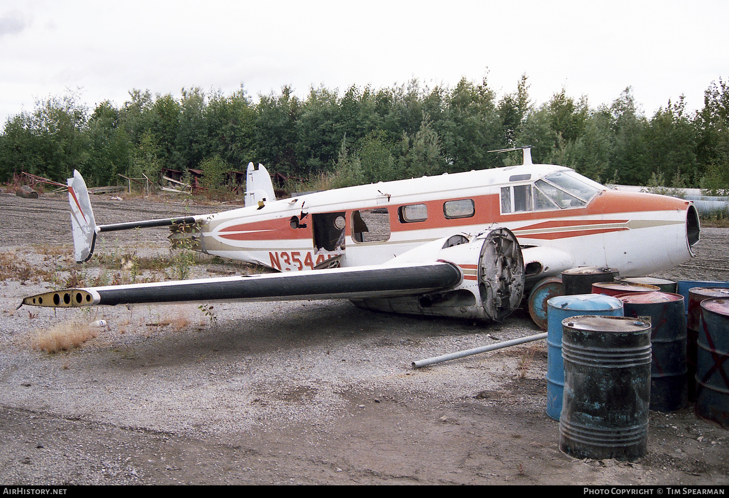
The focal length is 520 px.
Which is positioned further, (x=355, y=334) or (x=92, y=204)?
(x=92, y=204)

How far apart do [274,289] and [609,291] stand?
4194 millimetres

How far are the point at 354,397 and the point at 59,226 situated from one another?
22.6 metres

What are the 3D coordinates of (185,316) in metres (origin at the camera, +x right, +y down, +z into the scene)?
(-3.30, 1.24, 9.48)

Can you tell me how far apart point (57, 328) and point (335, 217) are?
5.46m

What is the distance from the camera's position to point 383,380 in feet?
20.3

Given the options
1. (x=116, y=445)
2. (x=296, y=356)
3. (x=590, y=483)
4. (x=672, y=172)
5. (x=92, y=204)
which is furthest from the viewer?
(x=672, y=172)

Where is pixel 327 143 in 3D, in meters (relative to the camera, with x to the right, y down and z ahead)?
(-2.69, -7.64, 37.28)

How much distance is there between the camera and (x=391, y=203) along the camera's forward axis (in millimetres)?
9859

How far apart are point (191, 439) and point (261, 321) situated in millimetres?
4666

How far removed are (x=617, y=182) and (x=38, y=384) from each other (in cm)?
3927

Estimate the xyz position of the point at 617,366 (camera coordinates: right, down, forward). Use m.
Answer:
(1.96, 0.91, 3.99)

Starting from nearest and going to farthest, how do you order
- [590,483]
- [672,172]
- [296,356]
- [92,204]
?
[590,483]
[296,356]
[92,204]
[672,172]

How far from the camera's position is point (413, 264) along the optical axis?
8266 mm

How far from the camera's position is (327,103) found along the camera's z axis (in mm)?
38625

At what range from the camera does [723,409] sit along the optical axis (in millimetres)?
4480

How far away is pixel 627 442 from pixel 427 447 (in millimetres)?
1565

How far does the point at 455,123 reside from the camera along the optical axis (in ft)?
113

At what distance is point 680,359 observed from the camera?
490 cm

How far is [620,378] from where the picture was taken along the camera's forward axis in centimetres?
399

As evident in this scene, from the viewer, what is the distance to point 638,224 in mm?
8227

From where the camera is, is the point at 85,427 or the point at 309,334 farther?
the point at 309,334

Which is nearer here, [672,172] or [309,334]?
[309,334]
